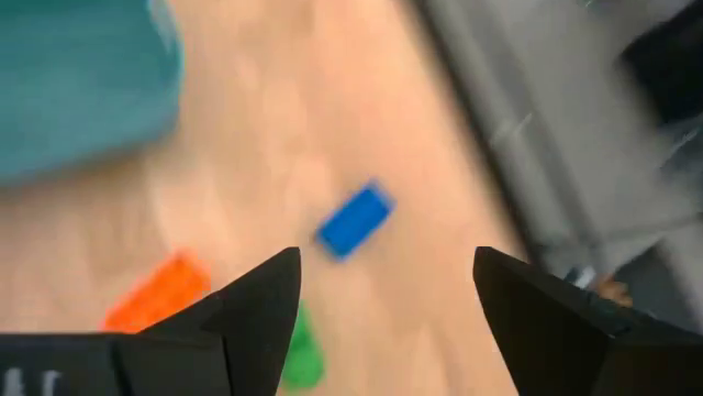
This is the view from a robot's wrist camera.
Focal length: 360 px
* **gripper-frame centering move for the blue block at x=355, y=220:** left by 0.01m, down by 0.06m
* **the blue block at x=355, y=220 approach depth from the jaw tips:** 0.17m
